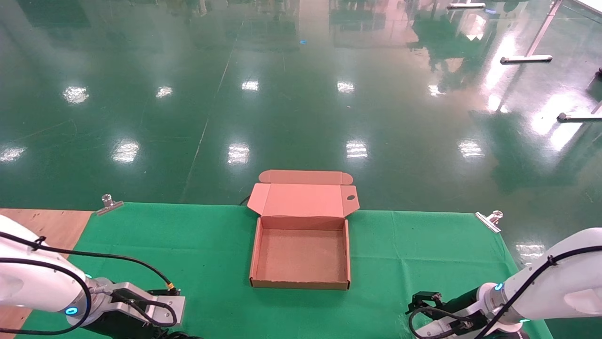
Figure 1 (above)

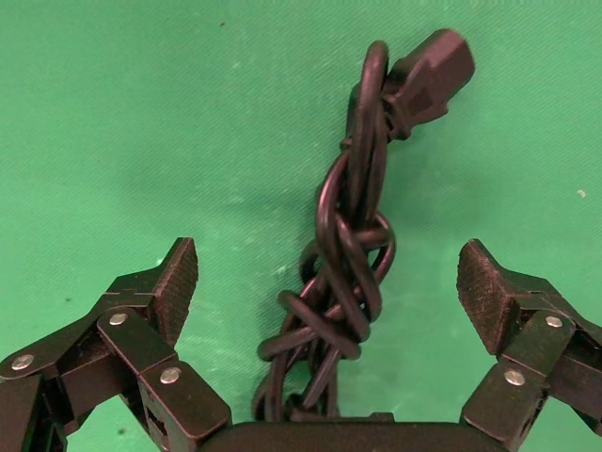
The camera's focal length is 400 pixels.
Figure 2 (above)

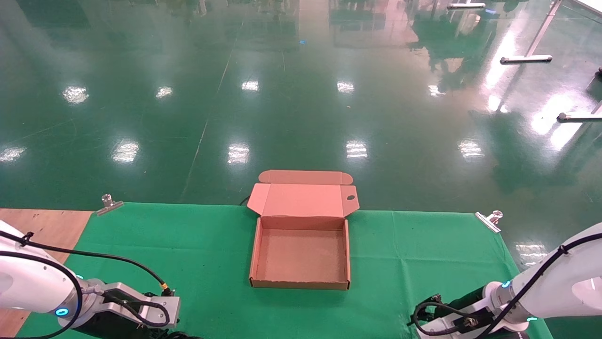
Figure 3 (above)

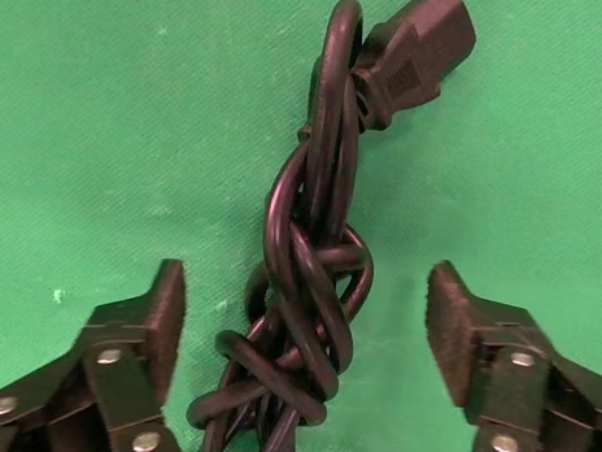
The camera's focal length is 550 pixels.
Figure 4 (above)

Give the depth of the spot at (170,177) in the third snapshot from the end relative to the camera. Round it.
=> Approximately 18 cm.
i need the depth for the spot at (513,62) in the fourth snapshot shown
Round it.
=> Approximately 18 cm.
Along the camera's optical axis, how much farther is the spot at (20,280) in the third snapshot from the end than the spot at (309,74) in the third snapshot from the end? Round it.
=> Approximately 4 cm.
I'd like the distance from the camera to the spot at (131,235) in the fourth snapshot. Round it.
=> Approximately 18 cm.
